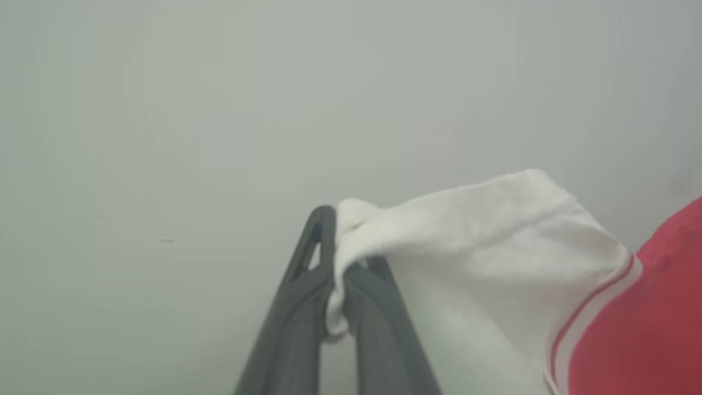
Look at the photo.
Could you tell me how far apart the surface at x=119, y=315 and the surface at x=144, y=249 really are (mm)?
Approximately 81 millimeters.
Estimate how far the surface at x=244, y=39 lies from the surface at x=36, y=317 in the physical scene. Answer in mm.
Approximately 366 millimeters.
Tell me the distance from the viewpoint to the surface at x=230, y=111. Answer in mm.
Approximately 424 millimeters.
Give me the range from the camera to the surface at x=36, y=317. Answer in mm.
Approximately 410 millimeters.
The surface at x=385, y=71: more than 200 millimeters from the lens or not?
Yes.
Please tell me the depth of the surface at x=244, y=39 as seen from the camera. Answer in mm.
Approximately 425 millimeters.
